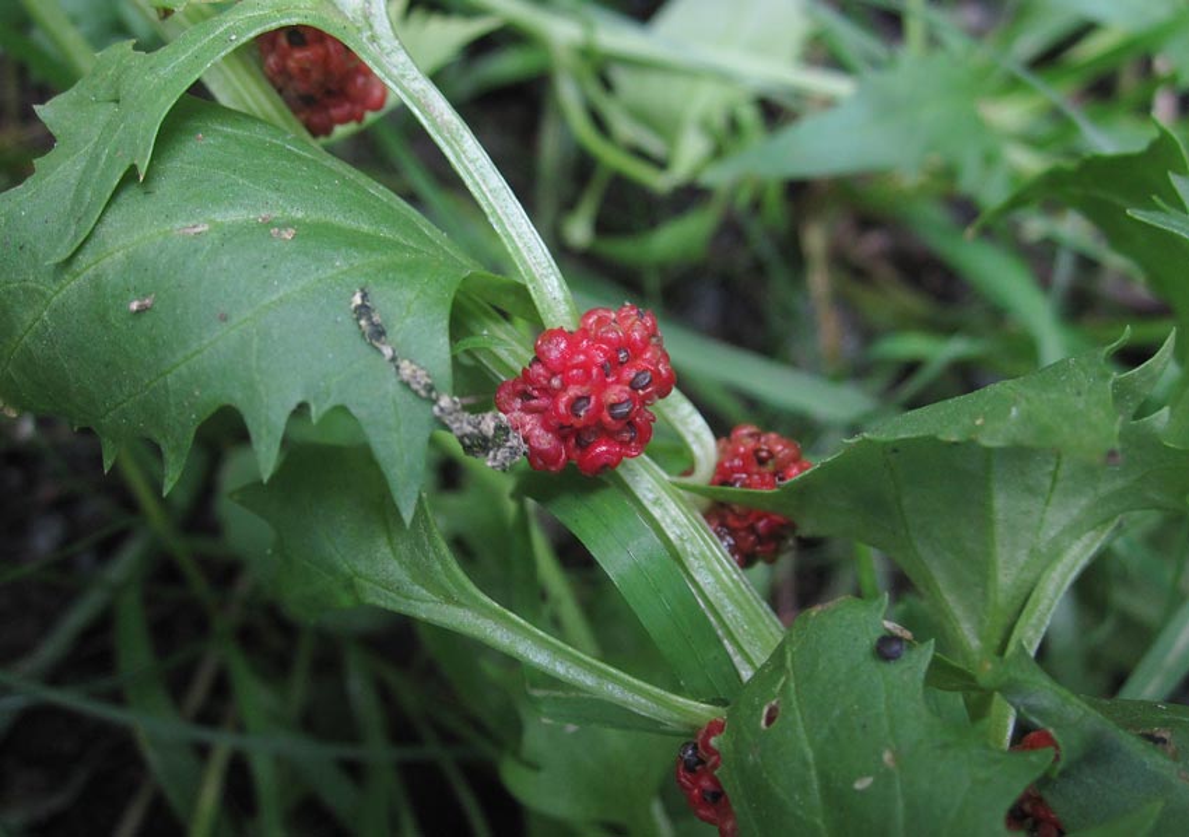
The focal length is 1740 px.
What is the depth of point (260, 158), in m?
0.128
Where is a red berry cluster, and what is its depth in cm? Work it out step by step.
Location: (589, 391)
Edge pixels: (529, 451), (655, 326)
Size in the image = √((655 - 529)² + (451 - 326)²) = 177 px
Real size ≈ 1.3 cm
Distance from the camera = focal length · real size / size in the image = 1740 · 1.3 / 177 = 12.8 cm
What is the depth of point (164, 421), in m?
0.123
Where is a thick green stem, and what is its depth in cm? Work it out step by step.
Location: (556, 659)
Edge pixels: (365, 595), (707, 721)
Size in the image = √((707 - 365)² + (721 - 595)²) = 364 px
Real size ≈ 2.7 cm
Distance from the camera = focal length · real size / size in the image = 1740 · 2.7 / 364 = 12.9 cm
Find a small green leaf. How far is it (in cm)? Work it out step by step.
Location: (414, 571)
Edge pixels: (251, 487), (687, 727)
Size in the image = √((687 - 251)² + (727 - 487)²) = 498 px
Real size ≈ 3.8 cm
Distance from the camera = focal length · real size / size in the image = 1740 · 3.8 / 498 = 13.3 cm
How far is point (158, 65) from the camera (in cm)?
12.6
